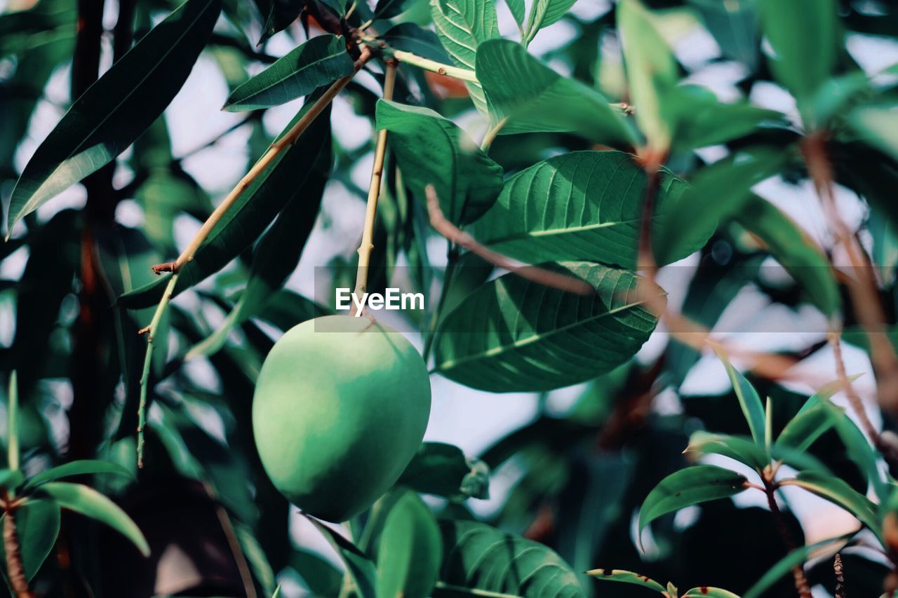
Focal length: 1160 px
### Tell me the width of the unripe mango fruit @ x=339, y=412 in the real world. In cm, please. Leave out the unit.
8.2

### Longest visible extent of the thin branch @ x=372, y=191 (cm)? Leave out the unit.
11.8

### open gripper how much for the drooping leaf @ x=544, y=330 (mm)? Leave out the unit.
57

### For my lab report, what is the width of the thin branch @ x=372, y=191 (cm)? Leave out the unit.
0.5

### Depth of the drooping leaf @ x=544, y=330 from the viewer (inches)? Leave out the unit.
24.1

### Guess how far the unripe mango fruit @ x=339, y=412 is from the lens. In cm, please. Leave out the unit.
53.7

